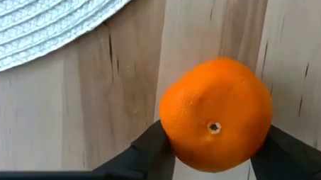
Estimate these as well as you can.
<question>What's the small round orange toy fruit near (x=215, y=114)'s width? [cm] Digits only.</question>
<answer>4.0</answer>
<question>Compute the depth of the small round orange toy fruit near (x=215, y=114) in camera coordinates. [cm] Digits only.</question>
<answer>7.9</answer>
